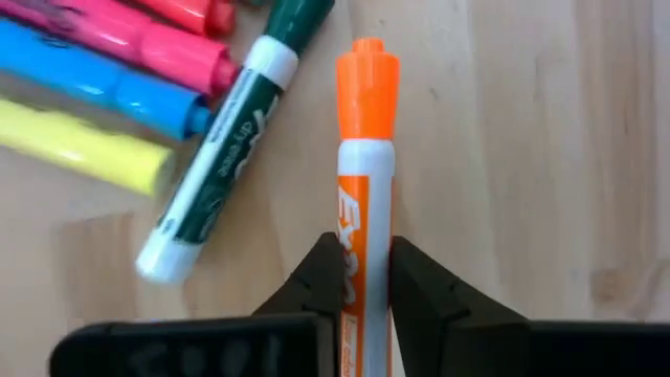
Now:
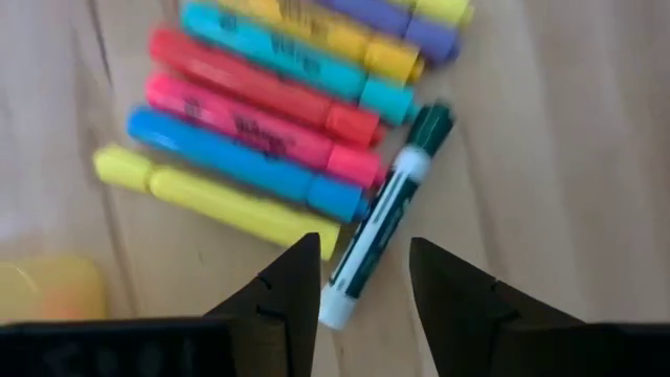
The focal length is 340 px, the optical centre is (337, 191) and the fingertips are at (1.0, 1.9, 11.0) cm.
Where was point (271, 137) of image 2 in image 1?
[51, 7]
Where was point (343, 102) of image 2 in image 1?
out of view
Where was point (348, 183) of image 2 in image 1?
[173, 82]
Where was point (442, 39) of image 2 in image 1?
out of view
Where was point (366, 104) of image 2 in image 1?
out of view
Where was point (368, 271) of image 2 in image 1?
[208, 208]
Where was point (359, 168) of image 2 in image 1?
[189, 59]
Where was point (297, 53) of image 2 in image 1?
out of view
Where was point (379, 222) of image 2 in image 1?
[218, 142]
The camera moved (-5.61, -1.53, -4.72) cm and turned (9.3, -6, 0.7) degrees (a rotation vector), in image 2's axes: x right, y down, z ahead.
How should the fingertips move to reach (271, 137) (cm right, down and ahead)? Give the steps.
In image 1: (51, 7)
Lens distortion: small
With the camera's turn undone = (51, 7) rotated by (-9.3, 6, -0.7) degrees = (121, 86)
Shift in x = 121 − 271 = -150 px
Pixels from centre = 121 − 337 = -216 px
Depth = (focal length × move right − pixels from centre × move ahead) / shift = (340 × (-5.61) − (-216) × (-4.72)) / (-150) = (-1907.4 − 1019.52) / (-150) = -2926.92 / (-150) = 19.5 cm
Right of the camera = (x − centre x) × depth / focal length = (271 − 337) × 19.5 / 340 = -3.8 cm
Down from the camera = (y − centre y) × depth / focal length = (137 − 191) × 19.5 / 340 = -3.1 cm
Offset = (right, down, depth) − fingertips = (-3.8, -3.1, 19.5) − (1.0, 1.9, 11.0) = (-4.8, -5.0, 8.5) cm
Would closing now pinch that exact spot? no
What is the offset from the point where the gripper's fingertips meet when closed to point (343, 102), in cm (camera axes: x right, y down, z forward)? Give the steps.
In image 1: out of view, so can't triangulate
Depth ≈ 19.5 cm
Right of the camera = (x − centre x) × depth / focal length = (343 − 337) × 19.5 / 340 = 0.3 cm
Down from the camera = (y − centre y) × depth / focal length = (102 − 191) × 19.5 / 340 = -5.1 cm
Offset = (right, down, depth) − fingertips = (0.3, -5.1, 19.5) − (1.0, 1.9, 11.0) = (-0.7, -7.0, 8.5) cm
Would closing now pinch that exact spot? no
